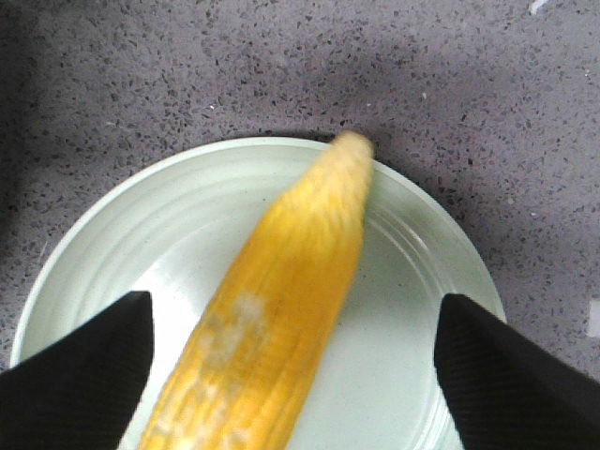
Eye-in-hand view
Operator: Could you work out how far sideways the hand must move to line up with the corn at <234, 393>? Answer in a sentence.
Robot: The side-to-side move that centers the gripper on the corn at <234, 393> is 0.9 in to the left.
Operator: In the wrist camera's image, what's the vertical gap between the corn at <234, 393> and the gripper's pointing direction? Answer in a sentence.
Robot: Relative to where the jaws point in the wrist view, the corn at <234, 393> is 2.0 in down.
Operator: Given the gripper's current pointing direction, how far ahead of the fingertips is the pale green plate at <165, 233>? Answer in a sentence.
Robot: The forward offset of the pale green plate at <165, 233> from the gripper's fingertips along the approach axis is 3.1 in.
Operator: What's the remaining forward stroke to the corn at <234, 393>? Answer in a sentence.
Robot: The corn at <234, 393> lies ahead of the gripper tips, along the gripper axis, by 1.3 in.
